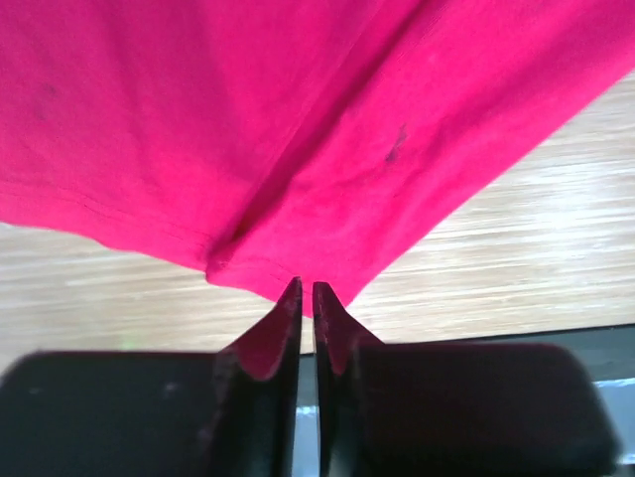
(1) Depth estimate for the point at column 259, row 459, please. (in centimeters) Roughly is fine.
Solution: Looks like 5 centimeters.
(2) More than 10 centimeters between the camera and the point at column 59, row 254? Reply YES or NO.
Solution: YES.
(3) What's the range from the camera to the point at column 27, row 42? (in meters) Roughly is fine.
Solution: Somewhere near 0.12 meters.
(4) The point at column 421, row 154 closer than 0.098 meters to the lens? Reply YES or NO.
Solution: NO.
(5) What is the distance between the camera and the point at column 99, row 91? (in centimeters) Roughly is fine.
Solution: Close to 14 centimeters.
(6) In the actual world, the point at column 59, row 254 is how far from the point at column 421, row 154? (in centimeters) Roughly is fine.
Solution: Roughly 19 centimeters in a straight line.
